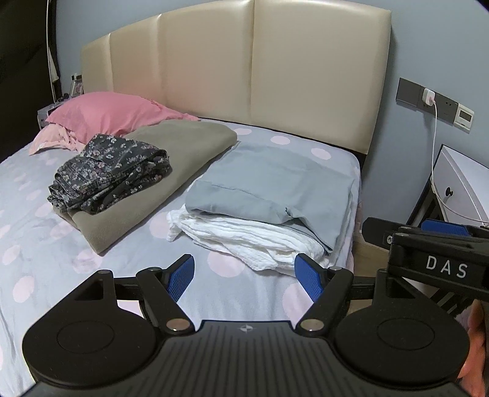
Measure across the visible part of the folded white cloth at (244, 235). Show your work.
Physical span: about 6.5 cm
Edges: (240, 260), (248, 220)
Apparent span = sqrt((248 - 240)^2 + (260 - 220)^2) = 41 px
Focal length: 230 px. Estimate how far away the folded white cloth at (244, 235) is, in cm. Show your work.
Depth = focal length * physical span / apparent span = 230 * 6.5 / 41 = 36.5 cm
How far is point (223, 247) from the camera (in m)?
0.368
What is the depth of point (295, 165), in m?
0.473
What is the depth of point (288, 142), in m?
0.794
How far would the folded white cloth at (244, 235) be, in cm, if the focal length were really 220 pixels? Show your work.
Depth = focal length * physical span / apparent span = 220 * 6.5 / 41 = 34.9 cm
